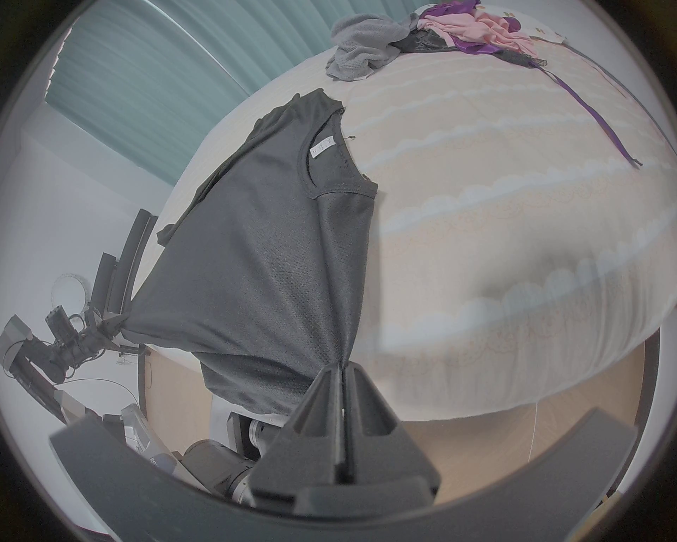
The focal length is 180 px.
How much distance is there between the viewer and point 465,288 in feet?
0.31

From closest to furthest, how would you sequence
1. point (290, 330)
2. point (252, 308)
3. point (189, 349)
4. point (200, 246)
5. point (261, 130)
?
point (290, 330) < point (252, 308) < point (189, 349) < point (200, 246) < point (261, 130)

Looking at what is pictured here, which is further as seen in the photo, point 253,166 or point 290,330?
point 253,166

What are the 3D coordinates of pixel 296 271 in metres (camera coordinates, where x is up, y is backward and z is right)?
(-0.001, -0.134, -0.031)

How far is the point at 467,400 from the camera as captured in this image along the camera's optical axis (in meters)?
0.08

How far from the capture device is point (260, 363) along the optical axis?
12.9cm

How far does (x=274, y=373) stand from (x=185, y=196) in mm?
664

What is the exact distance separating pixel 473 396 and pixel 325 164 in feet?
0.76

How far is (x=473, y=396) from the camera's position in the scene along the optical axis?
80mm

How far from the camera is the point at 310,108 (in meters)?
0.23

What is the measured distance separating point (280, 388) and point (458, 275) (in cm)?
14.1

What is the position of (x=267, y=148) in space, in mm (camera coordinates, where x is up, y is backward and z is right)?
(204, -258, -118)

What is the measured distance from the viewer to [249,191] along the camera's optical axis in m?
0.21

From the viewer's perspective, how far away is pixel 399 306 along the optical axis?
0.11m

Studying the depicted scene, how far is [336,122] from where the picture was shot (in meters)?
0.20

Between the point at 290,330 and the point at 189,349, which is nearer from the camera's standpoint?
the point at 290,330

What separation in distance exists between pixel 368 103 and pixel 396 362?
30.5 cm

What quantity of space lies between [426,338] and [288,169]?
221mm

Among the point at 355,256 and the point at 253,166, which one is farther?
the point at 253,166

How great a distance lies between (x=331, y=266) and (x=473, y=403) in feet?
0.41

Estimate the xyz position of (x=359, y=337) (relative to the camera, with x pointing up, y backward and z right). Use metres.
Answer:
(-0.042, -0.112, 0.013)

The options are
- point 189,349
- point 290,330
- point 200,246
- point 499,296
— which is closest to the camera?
point 499,296

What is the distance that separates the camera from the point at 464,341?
0.288ft
